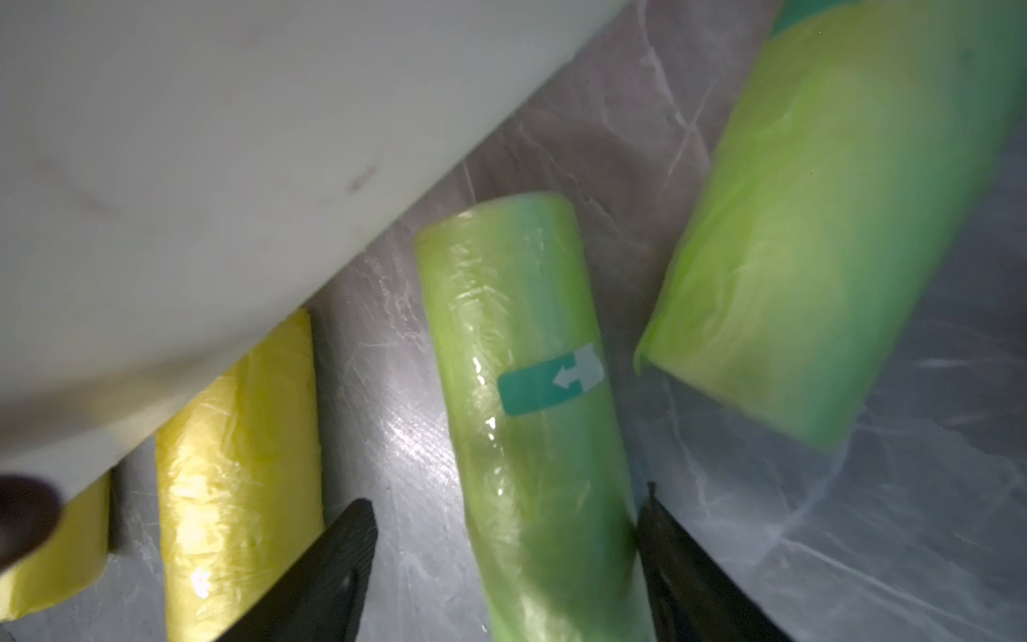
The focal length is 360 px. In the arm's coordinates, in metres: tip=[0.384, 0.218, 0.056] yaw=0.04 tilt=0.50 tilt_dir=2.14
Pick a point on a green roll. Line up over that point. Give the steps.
Green roll: at (515, 344)
Where the gripper would land: (506, 520)
Gap right in the image ≈ 0.004 m
Gap up in the image ≈ 0.044 m
Image right, in the arm's axes = (cos(yaw), sin(yaw)) = (cos(0.04), sin(0.04)) = (0.999, 0.040)
Image up, in the arm's axes = (-sin(yaw), cos(yaw)) = (-0.040, 0.999)
Move = gap right × image right + gap up × image up = 0.004 × (0.999, 0.040) + 0.044 × (-0.040, 0.999) = (0.002, 0.044) m
New position = tip + move = (0.384, 0.218) + (0.002, 0.044) = (0.386, 0.262) m
Distance to move = √(0.002² + 0.044²) = 0.044 m
Lined up before moving (within 0.02 m)? 0.044 ≥ 0.02, so no
